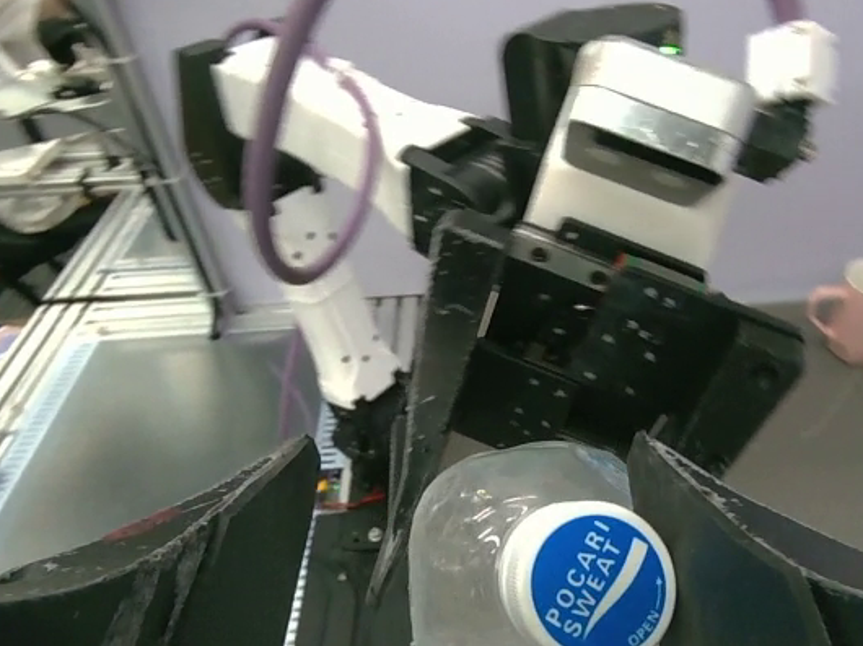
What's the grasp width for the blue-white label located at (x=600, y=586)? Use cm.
2.5 centimeters.

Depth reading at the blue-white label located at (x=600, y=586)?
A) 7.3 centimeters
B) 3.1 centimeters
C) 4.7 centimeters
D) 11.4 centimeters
D

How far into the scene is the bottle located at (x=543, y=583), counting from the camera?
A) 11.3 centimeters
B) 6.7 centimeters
A

